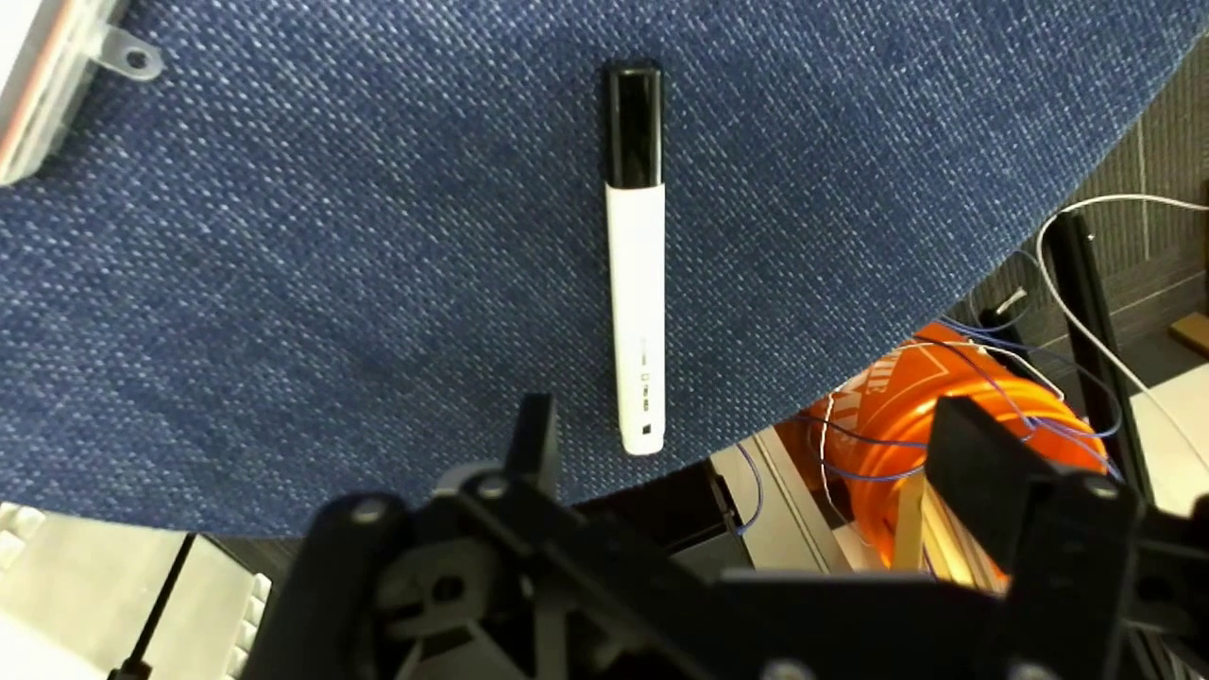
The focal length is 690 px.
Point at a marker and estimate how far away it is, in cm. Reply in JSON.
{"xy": [636, 76], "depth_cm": 19.6}
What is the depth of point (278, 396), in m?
0.249
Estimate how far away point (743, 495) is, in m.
1.034
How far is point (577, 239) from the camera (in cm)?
23.5
